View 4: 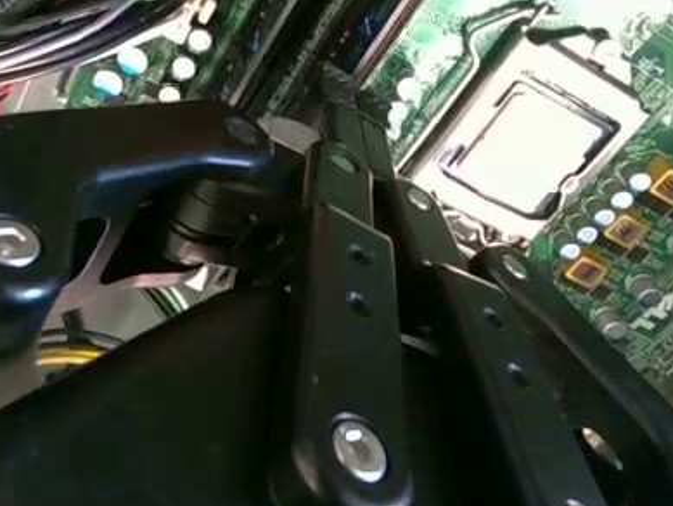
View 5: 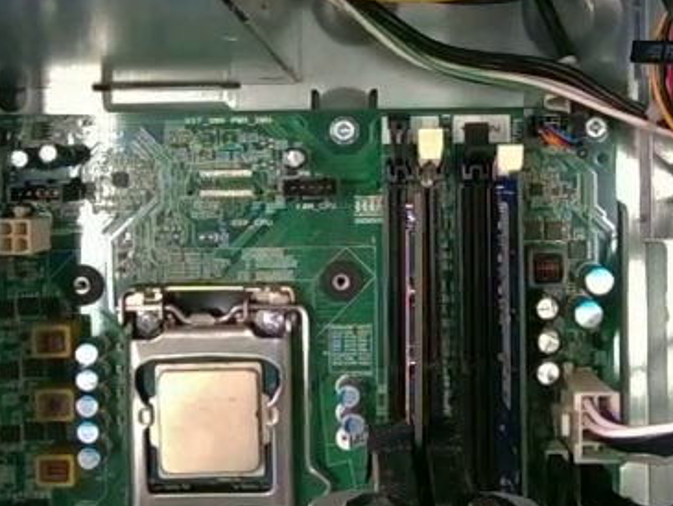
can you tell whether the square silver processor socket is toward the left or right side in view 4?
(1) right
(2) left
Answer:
1
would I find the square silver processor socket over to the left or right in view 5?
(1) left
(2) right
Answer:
1
